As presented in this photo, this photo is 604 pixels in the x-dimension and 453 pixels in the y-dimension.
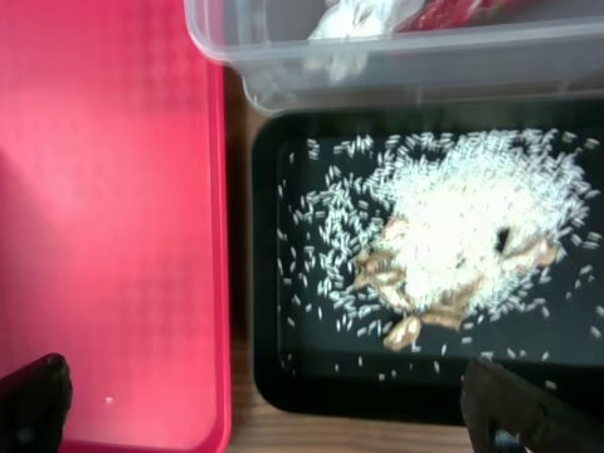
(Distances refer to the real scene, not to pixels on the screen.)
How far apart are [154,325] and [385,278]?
0.562 feet

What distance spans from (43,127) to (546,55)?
0.33 meters

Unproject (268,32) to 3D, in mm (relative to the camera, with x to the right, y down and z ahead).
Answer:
(-23, -134, 279)

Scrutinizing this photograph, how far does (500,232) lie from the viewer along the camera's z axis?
0.877ft

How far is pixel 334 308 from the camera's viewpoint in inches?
11.18

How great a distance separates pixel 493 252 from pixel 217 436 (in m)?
0.23

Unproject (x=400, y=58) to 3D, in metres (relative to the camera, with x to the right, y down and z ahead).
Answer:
(0.047, -0.081, 0.201)

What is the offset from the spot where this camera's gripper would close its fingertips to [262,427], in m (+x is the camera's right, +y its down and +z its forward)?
(-0.020, 0.111, 0.199)

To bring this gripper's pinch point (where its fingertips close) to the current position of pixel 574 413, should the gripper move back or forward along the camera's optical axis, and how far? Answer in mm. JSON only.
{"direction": "back", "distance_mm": 24}

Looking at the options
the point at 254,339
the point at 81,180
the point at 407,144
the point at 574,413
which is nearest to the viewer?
the point at 574,413

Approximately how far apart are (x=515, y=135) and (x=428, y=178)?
5.9 cm

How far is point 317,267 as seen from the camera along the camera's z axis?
284mm

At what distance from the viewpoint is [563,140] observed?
26.6 centimetres

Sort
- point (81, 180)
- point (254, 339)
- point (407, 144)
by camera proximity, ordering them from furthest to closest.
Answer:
1. point (81, 180)
2. point (407, 144)
3. point (254, 339)

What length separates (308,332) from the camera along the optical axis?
286 mm

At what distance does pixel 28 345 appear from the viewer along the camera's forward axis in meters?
0.31

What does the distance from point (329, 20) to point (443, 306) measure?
195mm

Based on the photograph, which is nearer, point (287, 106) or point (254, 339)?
point (254, 339)

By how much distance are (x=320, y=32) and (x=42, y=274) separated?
0.902ft

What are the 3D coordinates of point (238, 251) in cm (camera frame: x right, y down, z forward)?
(-4.6, 1.8, 29.1)

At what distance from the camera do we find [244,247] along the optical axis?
29.0cm

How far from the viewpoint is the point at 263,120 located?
0.28 meters

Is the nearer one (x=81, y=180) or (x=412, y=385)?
(x=412, y=385)

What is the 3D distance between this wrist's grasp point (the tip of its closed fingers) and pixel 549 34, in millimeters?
175

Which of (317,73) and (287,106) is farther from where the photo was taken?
(287,106)

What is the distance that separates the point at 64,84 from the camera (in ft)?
0.98

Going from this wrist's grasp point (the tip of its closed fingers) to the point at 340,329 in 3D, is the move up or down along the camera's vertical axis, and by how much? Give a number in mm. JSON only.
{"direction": "down", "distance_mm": 36}
